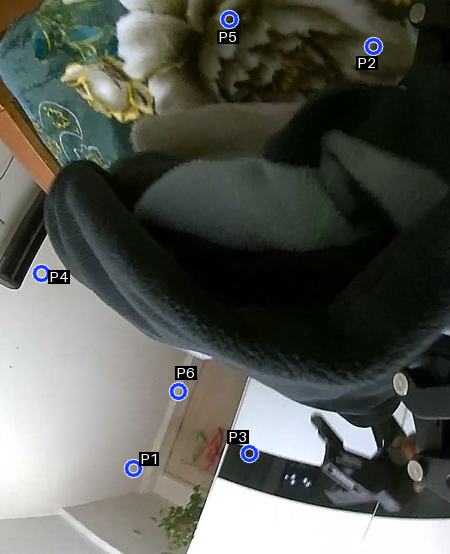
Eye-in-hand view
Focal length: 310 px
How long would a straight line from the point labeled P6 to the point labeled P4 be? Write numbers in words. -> Two hundred six centimetres
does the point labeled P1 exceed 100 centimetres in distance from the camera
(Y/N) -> Y
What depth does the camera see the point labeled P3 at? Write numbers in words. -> One hundred seventy-four centimetres
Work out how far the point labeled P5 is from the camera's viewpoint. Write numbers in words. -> Fifteen centimetres
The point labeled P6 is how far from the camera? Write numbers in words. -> Two hundred ninety-eight centimetres
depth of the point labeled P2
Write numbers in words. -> Thirteen centimetres
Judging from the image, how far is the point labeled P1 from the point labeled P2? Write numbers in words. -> Three hundred eighteen centimetres
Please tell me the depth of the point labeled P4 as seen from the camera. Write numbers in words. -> One hundred thirty-six centimetres
